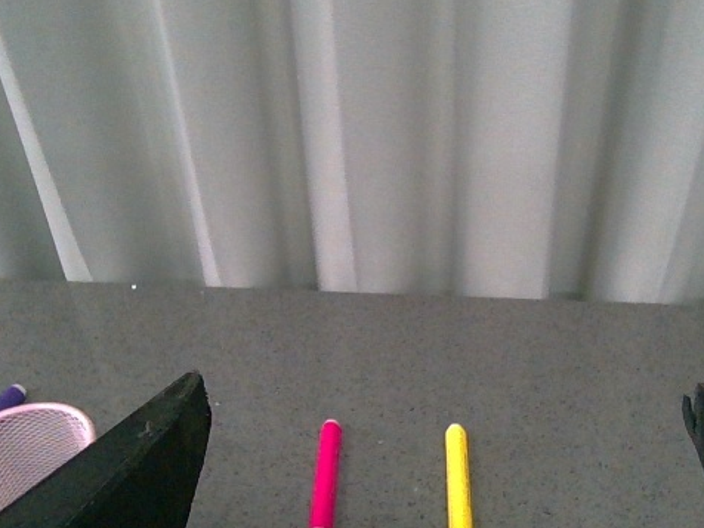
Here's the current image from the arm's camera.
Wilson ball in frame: No
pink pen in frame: Yes
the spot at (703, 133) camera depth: 50.4 centimeters
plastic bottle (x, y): Not in view
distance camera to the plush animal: No plush animal visible
